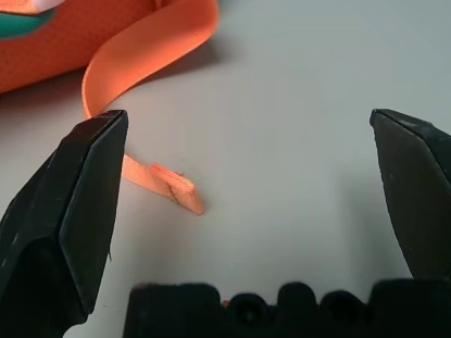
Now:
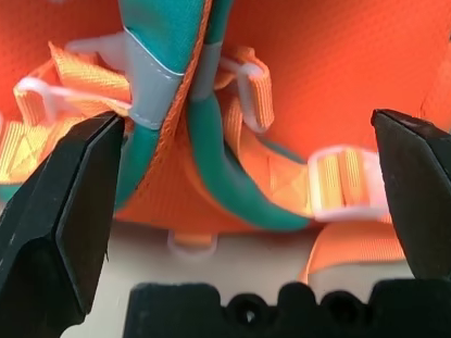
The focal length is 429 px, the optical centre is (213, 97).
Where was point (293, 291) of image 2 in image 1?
on the gripper
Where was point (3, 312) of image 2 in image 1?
on the gripper
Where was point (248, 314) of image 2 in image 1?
on the gripper
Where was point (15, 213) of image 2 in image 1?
on the gripper
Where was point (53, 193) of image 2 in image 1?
on the gripper
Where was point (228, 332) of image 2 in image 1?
on the gripper
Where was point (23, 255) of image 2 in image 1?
on the gripper
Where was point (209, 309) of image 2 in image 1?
on the gripper
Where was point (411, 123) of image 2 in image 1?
on the gripper
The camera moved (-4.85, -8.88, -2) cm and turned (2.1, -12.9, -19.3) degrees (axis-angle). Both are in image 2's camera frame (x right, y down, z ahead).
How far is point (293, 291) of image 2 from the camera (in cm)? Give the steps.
Same point in image 1: it moves with the camera, so can't triangulate
Estimated depth ≈ 6.3 cm
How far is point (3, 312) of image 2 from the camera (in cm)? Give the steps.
Same point in image 1: it moves with the camera, so can't triangulate
Estimated depth ≈ 6.9 cm
